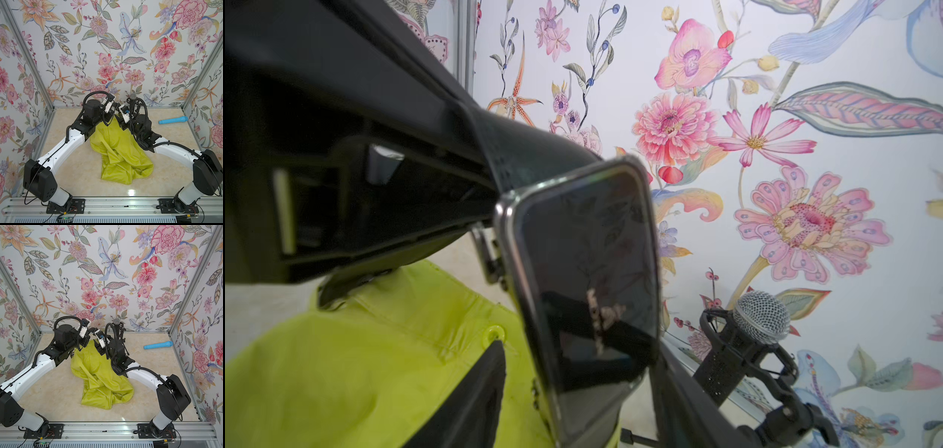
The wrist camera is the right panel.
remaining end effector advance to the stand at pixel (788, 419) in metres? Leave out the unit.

0.057

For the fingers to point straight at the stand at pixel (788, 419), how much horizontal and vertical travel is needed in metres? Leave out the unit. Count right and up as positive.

(+0.179, -0.153)

